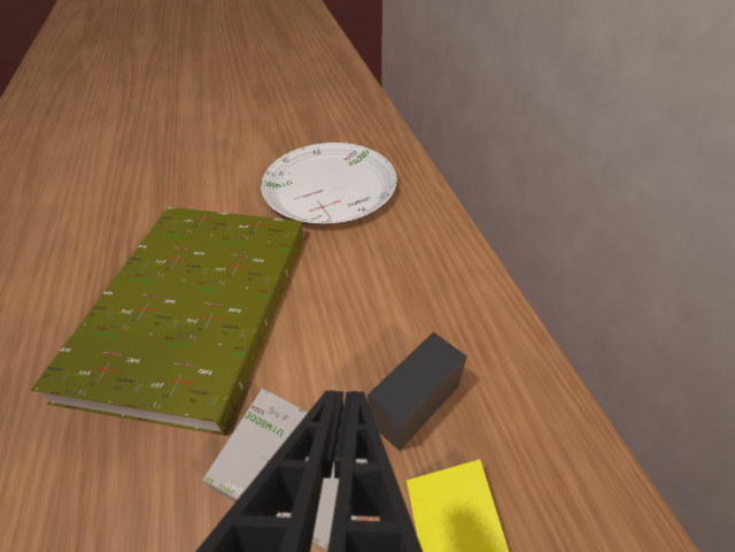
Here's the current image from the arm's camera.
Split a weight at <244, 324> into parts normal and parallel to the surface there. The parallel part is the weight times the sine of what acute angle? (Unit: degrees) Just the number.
0
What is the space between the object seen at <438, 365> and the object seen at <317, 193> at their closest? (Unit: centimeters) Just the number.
17.9
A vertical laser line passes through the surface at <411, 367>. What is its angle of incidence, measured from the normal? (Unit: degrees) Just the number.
0
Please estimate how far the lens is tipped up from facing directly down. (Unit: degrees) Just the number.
42
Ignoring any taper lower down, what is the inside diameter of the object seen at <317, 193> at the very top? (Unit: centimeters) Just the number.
15.6
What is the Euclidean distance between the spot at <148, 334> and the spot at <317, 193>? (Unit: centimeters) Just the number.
24.6
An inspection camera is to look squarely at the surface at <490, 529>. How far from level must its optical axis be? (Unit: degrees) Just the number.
68
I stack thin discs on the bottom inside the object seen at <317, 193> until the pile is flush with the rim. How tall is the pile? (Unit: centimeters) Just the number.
1.3
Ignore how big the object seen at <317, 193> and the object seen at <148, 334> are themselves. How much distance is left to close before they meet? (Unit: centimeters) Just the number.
0.8
